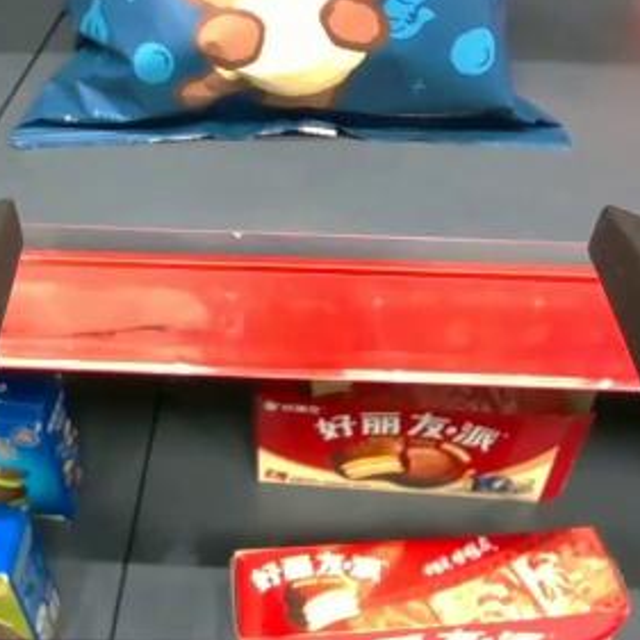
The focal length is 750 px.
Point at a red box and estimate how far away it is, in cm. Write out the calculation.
Pixel: (486, 591)
Edges: (233, 587), (625, 587)
Apparent span = 625 - 233 = 392 px
Actual span ≈ 25.2 cm
Depth = focal length × actual span / apparent span = 750 × 25.2 / 392 = 48.2 cm
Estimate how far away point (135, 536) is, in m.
0.598
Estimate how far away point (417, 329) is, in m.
0.247
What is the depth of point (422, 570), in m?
0.478
